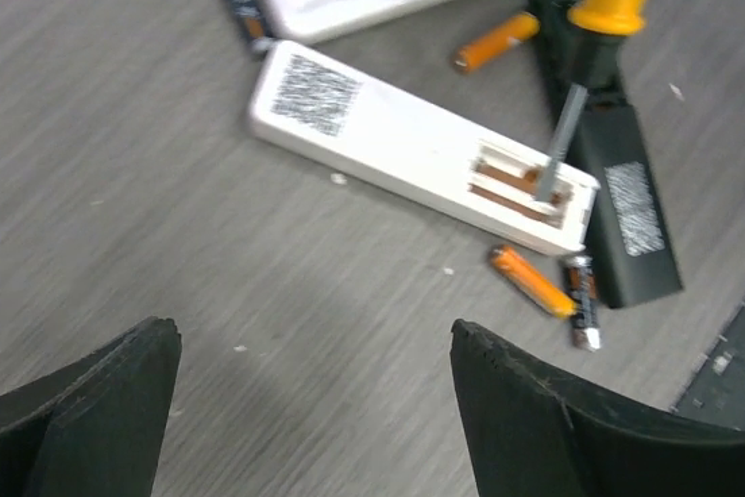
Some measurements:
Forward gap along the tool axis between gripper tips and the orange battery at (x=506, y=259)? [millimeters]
About 67mm.
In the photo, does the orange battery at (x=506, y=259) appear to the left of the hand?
No.
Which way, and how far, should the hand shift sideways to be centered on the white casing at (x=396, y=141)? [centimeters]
Right 3.1cm.
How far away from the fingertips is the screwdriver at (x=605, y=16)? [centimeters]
About 11.8cm.
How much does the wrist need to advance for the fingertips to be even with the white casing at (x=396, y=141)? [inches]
About 3.5in.
